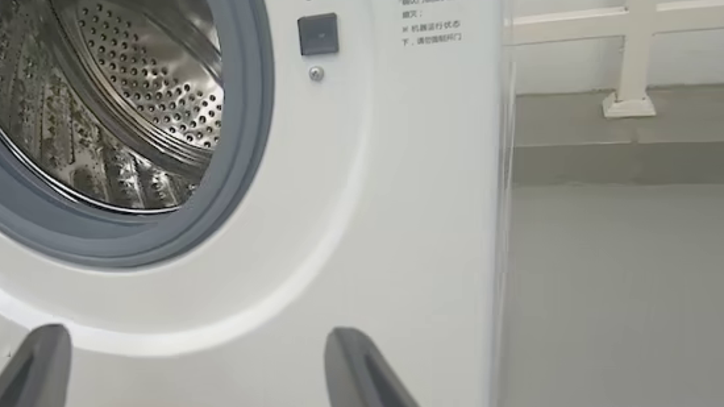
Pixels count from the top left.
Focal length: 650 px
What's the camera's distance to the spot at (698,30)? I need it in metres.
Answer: 1.323 m
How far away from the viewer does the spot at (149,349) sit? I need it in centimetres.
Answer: 51.8 cm
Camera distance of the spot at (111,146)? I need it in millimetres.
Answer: 790 mm
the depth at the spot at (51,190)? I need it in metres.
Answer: 0.568 m
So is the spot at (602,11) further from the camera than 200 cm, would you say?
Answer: No
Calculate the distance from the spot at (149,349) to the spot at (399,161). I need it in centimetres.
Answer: 27.0 cm
